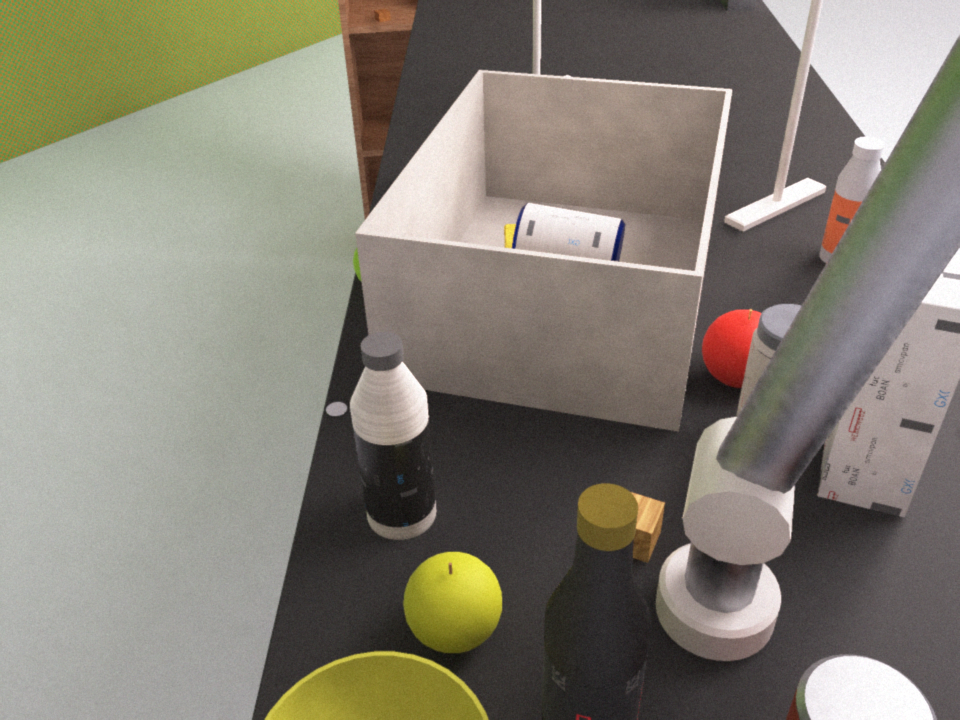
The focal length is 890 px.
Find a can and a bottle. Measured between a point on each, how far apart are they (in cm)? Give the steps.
Can: pixel (568, 233), depth ≈ 92.2 cm
Bottle: pixel (597, 617), depth ≈ 47.2 cm
Gap in the image plane ≈ 26.9 cm
Depth gap = 92.2 - 47.2 = 45.0 cm
Distance = √(gap in the image plane² + depth gap²) = √(26.9² + 45.0²) = 52.4 cm
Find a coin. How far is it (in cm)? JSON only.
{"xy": [336, 409], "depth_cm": 85.7}
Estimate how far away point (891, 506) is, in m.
0.732
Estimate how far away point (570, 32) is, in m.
1.691
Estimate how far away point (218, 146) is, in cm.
316.4
